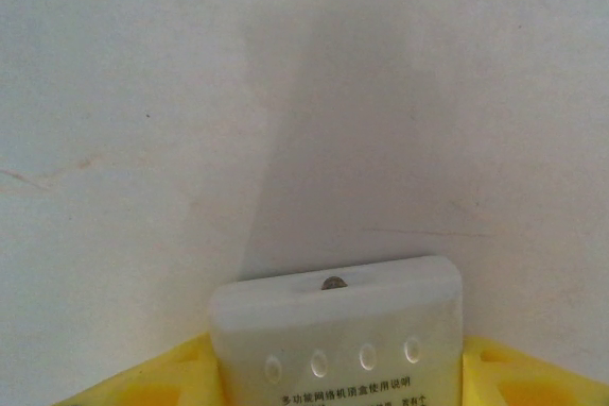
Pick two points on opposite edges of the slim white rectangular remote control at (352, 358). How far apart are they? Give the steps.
Actual size ≈ 4.5 cm
Edge pixels: (219, 358), (459, 358)
Apparent size = 459 - 219 = 240 px
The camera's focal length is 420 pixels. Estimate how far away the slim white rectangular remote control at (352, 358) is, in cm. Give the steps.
Depth = focal length × actual size / apparent size = 420 × 4.5 / 240 = 7.9 cm
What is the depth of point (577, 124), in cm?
8.0
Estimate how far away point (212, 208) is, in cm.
8.3
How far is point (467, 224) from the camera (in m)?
0.086
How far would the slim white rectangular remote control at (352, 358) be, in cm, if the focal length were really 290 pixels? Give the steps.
Depth = focal length × actual size / apparent size = 290 × 4.5 / 240 = 5.4 cm
